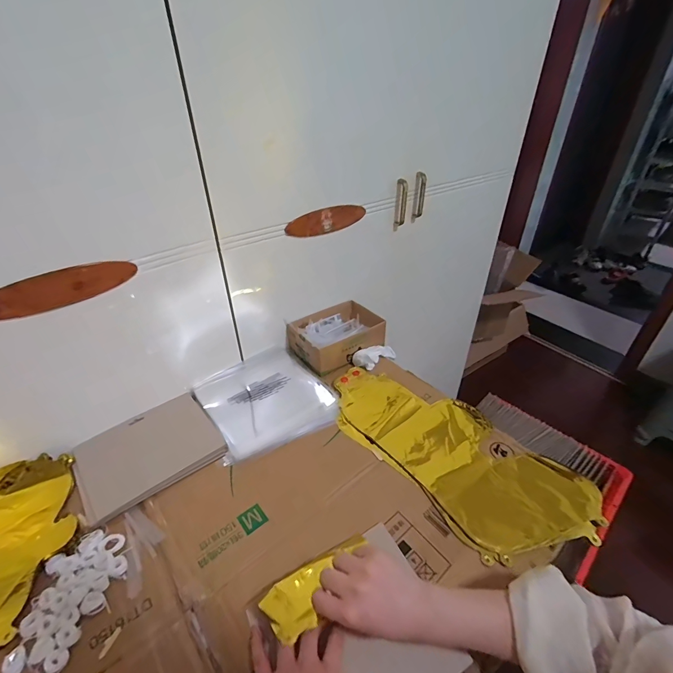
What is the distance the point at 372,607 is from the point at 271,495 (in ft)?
0.739

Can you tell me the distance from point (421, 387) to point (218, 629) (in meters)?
0.490

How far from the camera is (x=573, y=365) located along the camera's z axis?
2014 mm

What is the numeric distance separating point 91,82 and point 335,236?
37.13 inches

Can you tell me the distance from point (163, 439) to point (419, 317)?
112.7 cm

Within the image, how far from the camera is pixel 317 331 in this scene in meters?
0.831

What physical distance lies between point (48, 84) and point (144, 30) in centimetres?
16.7

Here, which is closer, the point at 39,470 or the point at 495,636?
the point at 495,636

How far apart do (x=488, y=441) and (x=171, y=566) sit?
20.28 inches

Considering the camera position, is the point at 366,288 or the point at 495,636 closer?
the point at 495,636

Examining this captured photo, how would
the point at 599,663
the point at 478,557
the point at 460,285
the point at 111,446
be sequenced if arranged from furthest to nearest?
1. the point at 460,285
2. the point at 111,446
3. the point at 478,557
4. the point at 599,663

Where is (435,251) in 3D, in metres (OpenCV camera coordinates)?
(0.361, -0.310, 1.299)

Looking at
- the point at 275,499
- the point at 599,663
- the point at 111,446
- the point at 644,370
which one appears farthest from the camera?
the point at 644,370

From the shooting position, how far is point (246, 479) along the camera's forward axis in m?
0.542

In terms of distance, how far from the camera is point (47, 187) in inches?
22.24

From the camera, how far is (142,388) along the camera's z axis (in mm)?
634

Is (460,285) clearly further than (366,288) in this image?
No

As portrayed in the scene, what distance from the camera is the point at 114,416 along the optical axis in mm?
614

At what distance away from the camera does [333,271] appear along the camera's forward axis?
59.96 inches

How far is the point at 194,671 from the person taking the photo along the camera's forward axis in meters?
0.371

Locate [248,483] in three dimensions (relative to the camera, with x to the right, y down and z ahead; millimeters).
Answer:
(-133, 222, 537)

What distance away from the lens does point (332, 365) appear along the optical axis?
74.0 cm

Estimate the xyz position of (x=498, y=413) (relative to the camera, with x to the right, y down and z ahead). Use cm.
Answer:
(45.2, 21.5, 99.2)
